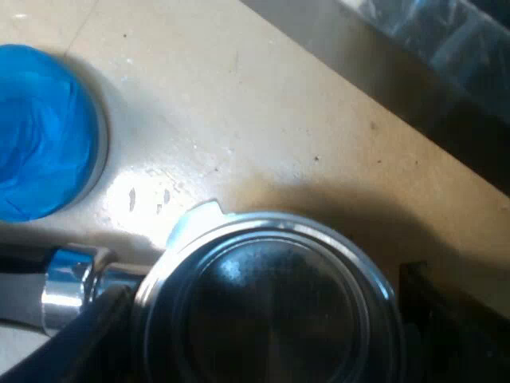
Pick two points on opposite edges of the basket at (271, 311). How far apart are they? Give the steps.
Physical span ≈ 5.5 cm
Opposite edges: (137, 291), (393, 292)
Span in pixels = √((393 − 137)² + (292 − 291)²) = 256 px
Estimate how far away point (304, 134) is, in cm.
13.9
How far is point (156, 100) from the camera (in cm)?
14.4
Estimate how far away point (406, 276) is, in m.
0.113
